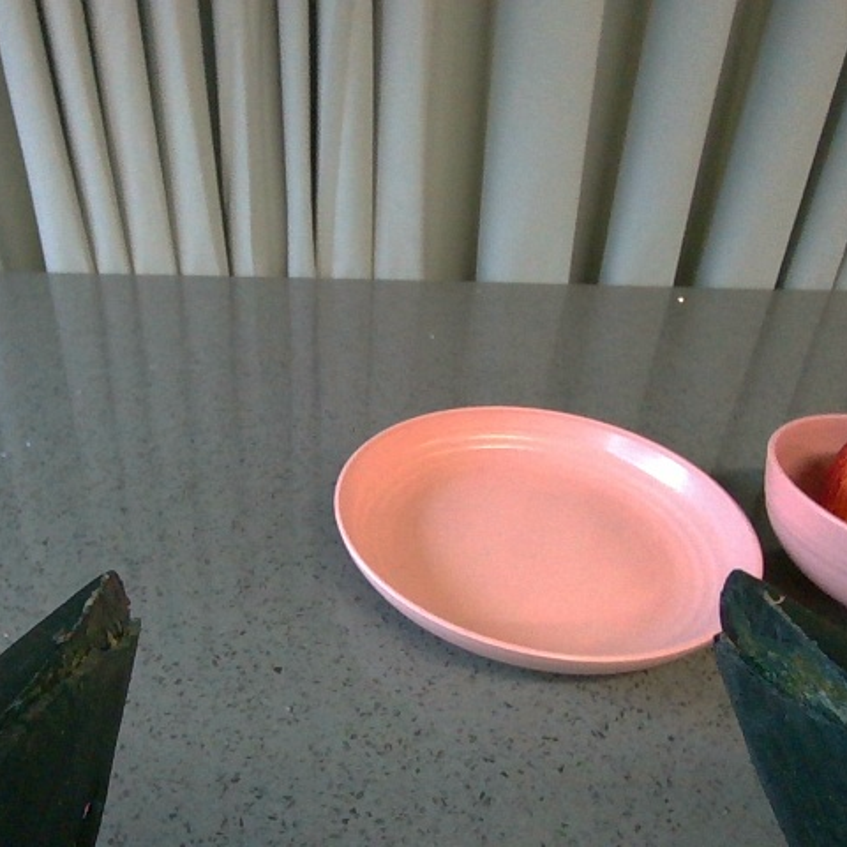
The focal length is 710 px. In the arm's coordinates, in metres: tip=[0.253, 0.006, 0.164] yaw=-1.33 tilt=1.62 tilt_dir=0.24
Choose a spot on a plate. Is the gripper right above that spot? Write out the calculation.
Plate: at (546, 530)
Where the gripper would land: below the picture
Error right in the picture: about 0.096 m
Error up in the picture: about 0.215 m
Picture right, in the arm's axes = (cos(yaw), sin(yaw)) = (cos(-1.33), sin(-1.33)) = (0.238, -0.971)
Picture up, in the arm's axes = (-sin(yaw), cos(yaw)) = (0.971, 0.238)
Move = error right * picture right + error up * picture up = 0.096 * (0.238, -0.971) + 0.215 * (0.971, 0.238) = (0.232, -0.042) m
Goal = tip + move = (0.253, 0.006) + (0.232, -0.042) = (0.485, -0.036) m
Distance to move = sqrt(0.232^2 + (-0.042)^2) = 0.236 m
Lined up (within 0.02 m)? 0.236 >= 0.02, so no
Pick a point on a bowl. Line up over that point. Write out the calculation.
Bowl: at (826, 537)
Where the gripper would land: below the picture
Error right in the picture: about 0.189 m
Error up in the picture: about 0.153 m
Picture right, in the arm's axes = (cos(yaw), sin(yaw)) = (cos(-1.33), sin(-1.33)) = (0.238, -0.971)
Picture up, in the arm's axes = (-sin(yaw), cos(yaw)) = (0.971, 0.238)
Move = error right * picture right + error up * picture up = 0.189 * (0.238, -0.971) + 0.153 * (0.971, 0.238) = (0.194, -0.147) m
Goal = tip + move = (0.253, 0.006) + (0.194, -0.147) = (0.447, -0.141) m
Distance to move = sqrt(0.194^2 + (-0.147)^2) = 0.243 m
Lined up already (within 0.02 m)? 0.243 >= 0.02, so no
